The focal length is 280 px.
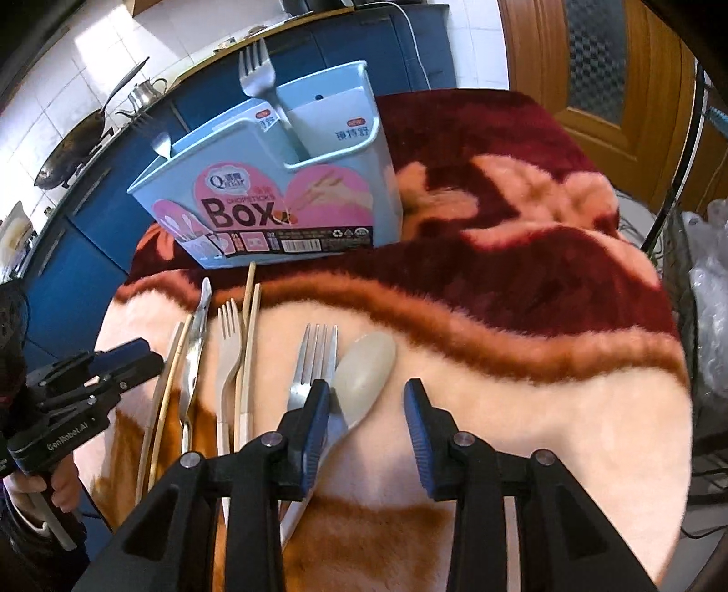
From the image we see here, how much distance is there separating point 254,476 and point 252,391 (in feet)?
0.30

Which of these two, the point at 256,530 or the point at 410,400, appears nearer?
the point at 256,530

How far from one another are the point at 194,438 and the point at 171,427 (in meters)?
0.03

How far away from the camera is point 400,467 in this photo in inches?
4.28

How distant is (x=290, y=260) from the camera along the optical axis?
7.45 inches

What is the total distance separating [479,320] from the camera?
0.426ft

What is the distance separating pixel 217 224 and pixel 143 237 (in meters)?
0.29

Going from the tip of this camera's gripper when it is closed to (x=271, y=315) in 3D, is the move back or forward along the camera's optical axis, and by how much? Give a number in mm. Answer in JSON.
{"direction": "forward", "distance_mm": 39}

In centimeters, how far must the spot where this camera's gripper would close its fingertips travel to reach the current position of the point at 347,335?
3.3

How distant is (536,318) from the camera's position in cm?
12.1

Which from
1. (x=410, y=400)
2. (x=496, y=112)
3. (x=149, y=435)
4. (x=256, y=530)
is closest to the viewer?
(x=256, y=530)

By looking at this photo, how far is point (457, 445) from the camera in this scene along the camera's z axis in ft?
0.24

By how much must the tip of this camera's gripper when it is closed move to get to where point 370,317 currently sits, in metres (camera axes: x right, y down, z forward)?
(0.002, -0.036, 0.019)

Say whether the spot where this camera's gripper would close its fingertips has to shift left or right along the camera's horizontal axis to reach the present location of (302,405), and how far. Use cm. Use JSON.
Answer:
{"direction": "left", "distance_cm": 3.3}

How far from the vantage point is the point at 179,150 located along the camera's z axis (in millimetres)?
167

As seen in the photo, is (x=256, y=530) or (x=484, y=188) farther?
(x=484, y=188)

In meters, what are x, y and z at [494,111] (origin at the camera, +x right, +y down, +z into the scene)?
(0.150, -0.236, 0.233)

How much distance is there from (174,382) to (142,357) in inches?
1.29

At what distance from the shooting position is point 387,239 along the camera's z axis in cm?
17.5

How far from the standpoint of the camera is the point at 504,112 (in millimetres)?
229

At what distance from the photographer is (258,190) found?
0.14m

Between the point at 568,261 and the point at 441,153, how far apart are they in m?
0.14

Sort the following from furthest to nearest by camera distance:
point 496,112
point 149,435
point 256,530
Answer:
point 496,112, point 149,435, point 256,530

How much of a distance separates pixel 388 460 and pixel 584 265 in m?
0.15

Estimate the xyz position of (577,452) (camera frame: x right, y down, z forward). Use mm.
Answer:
(95, 61, 86)

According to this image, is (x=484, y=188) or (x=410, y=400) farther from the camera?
(x=484, y=188)

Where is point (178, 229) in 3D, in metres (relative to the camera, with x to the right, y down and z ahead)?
(-0.145, -0.068, 0.175)
